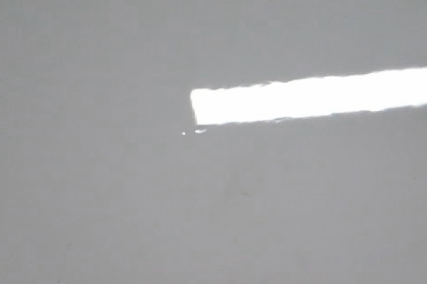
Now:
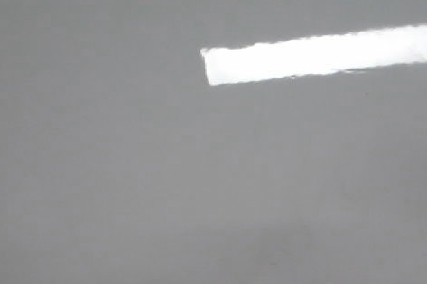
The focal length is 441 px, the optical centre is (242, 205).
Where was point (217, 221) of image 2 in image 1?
[182, 146]
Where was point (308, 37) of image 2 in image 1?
out of view
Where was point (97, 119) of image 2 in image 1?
[54, 40]
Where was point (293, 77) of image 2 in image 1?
out of view
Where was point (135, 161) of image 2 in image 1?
[94, 84]
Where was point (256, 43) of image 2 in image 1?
out of view
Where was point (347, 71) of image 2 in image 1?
out of view
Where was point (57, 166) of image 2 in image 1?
[6, 90]
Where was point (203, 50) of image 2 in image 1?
out of view
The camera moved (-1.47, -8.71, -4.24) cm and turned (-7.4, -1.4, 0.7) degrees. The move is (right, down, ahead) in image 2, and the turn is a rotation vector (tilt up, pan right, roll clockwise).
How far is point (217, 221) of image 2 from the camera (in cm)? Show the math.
Same point in image 1: (182, 146)
Lens distortion: small
Without the rotation = (182, 146) rotated by (7.4, 1.4, -0.7) degrees = (190, 88)
Shift in y = 88 − 221 = -133 px
Pixels from centre = 88 − 205 = -117 px
Depth = (focal length × move down − pixels from centre × move ahead) / shift = (441 × (-8.71) − (-117) × (-4.24)) / (-133) = (-3841.11 − 496.08) / (-133) = -4337.19 / (-133) = 32.6 cm
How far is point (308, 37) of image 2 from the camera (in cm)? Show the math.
Same point in image 1: out of view, so can't triangulate
Estimated depth ≈ 32.1 cm
